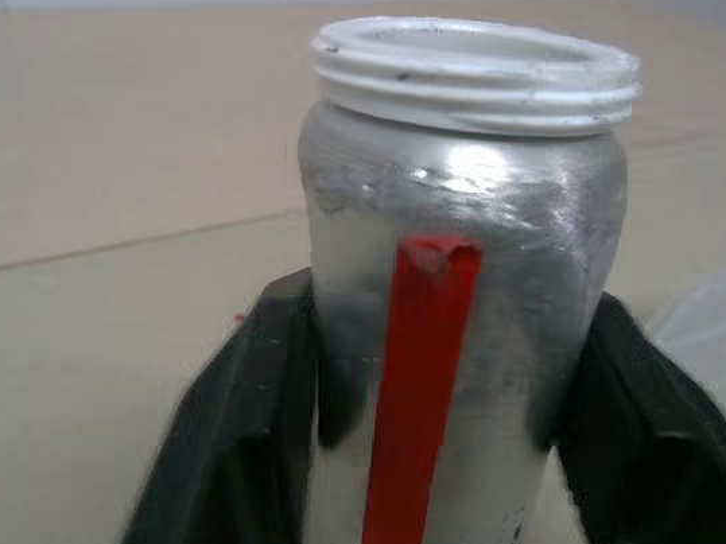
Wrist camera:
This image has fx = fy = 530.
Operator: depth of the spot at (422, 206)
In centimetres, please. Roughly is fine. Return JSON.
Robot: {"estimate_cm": 6}
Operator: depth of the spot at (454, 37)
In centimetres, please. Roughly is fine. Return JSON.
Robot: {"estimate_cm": 8}
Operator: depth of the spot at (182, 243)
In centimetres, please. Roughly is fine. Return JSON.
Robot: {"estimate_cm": 22}
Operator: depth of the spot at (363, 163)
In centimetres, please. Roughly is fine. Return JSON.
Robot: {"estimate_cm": 6}
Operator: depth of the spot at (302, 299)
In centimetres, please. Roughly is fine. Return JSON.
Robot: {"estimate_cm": 8}
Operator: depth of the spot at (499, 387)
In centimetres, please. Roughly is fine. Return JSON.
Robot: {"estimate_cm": 7}
